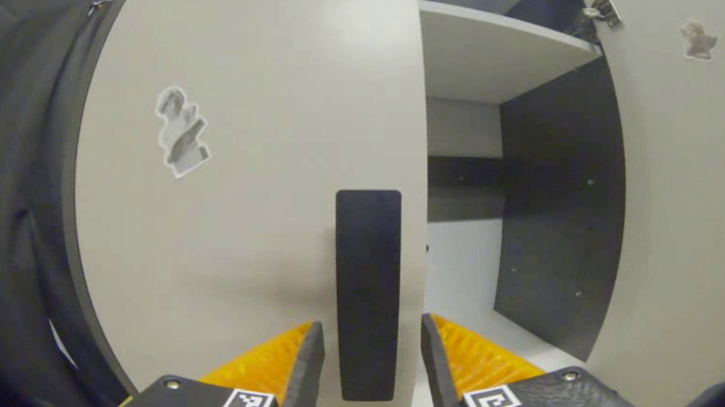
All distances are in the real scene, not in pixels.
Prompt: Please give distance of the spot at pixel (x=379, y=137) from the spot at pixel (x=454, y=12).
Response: 17.8cm or so.

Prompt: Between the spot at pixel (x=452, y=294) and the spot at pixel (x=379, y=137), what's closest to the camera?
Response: The spot at pixel (x=379, y=137) is nearer.

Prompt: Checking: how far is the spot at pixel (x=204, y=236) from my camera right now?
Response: Estimated at 17.2cm.

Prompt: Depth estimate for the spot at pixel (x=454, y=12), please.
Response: It's 22.2cm away.

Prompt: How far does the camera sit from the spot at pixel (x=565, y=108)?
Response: It's about 33.5cm away.

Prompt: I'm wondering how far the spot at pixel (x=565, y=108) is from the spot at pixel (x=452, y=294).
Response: Looks like 38.2cm.

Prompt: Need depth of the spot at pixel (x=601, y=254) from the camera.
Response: 29.0cm.

